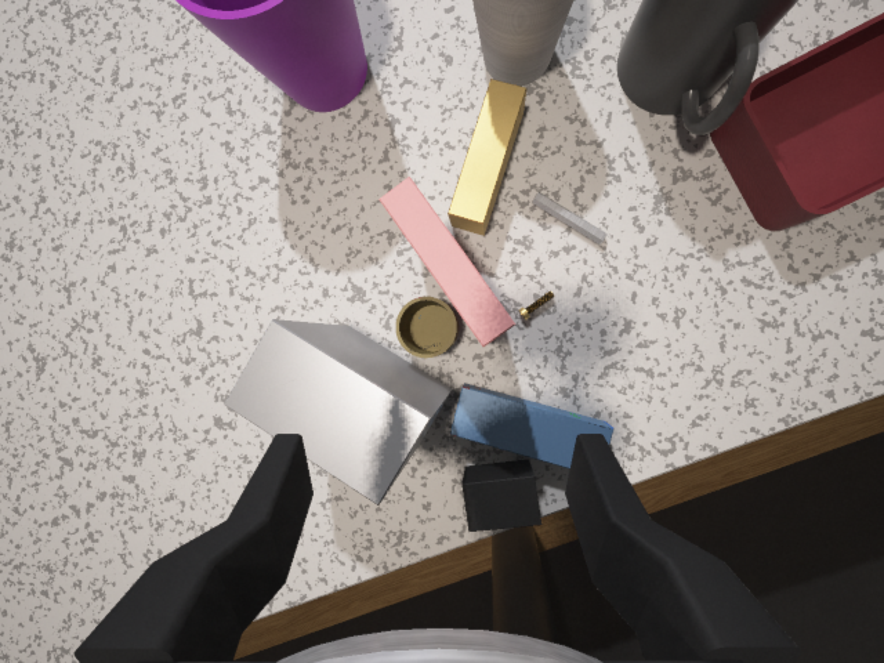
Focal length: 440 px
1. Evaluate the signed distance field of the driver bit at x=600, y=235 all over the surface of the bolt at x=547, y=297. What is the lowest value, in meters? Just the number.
0.047
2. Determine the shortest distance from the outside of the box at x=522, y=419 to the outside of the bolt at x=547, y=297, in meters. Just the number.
0.057
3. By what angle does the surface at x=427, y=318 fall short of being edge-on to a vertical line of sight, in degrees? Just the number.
90
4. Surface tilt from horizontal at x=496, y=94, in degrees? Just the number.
0
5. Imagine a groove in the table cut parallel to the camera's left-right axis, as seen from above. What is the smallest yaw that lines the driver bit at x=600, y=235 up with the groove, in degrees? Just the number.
34
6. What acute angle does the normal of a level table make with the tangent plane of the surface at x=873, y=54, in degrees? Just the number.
90
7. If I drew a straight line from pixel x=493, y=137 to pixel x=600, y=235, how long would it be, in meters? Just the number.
0.102
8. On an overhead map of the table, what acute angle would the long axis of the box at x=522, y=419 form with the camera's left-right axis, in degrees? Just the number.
15
